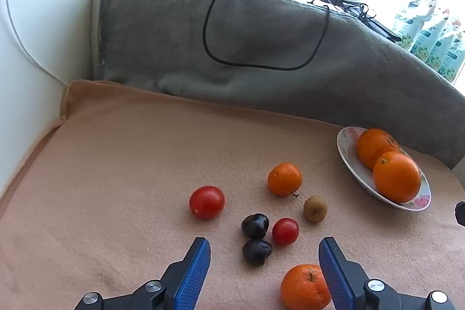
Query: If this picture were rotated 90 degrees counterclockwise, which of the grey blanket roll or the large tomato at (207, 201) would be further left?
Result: the grey blanket roll
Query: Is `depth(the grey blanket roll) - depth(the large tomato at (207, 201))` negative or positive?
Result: positive
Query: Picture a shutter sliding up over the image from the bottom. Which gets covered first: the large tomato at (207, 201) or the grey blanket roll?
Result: the large tomato
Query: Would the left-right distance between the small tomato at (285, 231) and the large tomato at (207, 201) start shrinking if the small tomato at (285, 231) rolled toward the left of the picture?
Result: yes
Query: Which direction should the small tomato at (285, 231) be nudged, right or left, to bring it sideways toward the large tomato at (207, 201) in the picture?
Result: left
